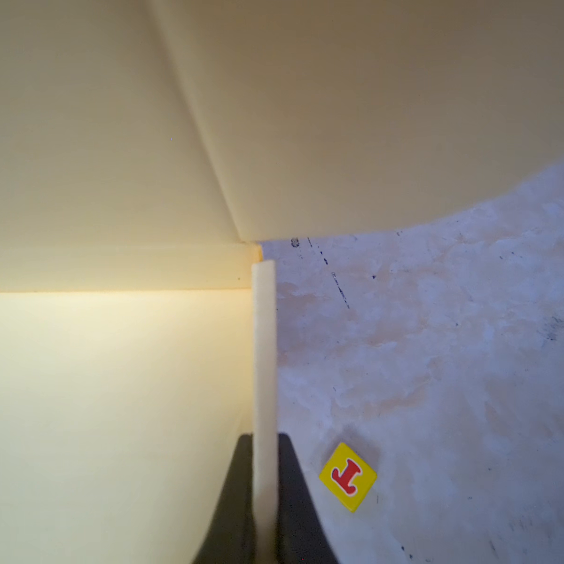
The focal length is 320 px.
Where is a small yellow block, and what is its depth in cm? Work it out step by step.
Position in the image: (346, 474)
Edge pixels: (332, 492), (363, 461)
Apparent size = sqrt((363 - 332)^2 + (492 - 461)^2) = 44 px
Physical size: about 2.8 cm
Distance from the camera = focal length * physical size / apparent size = 320 * 2.8 / 44 = 20.4 cm
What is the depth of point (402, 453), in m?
0.231
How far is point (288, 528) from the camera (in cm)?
6.1
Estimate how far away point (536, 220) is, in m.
0.300
